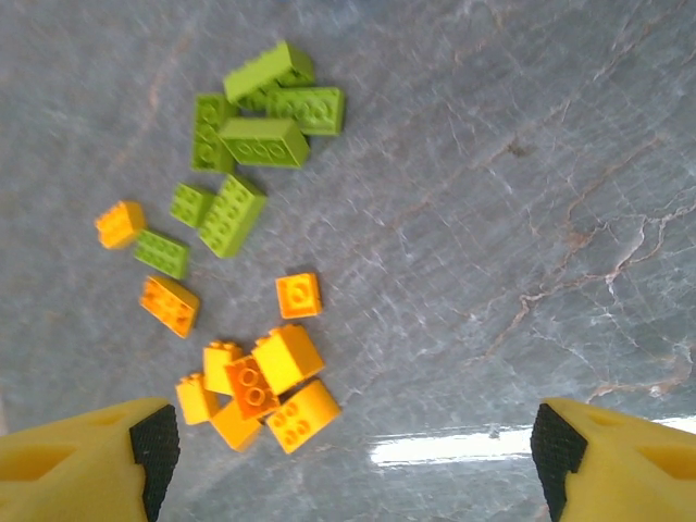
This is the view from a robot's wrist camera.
(1) From the camera's view, if a tape measure were pulled out from the gripper to reach the small green lego seen at [165, 255], which way would it extend, right or left?
Solution: left
(2) If I put my fingers on the right side of the lime green lego seen at [318, 108], from the camera's view, are they between the lime green lego seen at [318, 108] and the small green lego seen at [165, 255]?
Solution: no
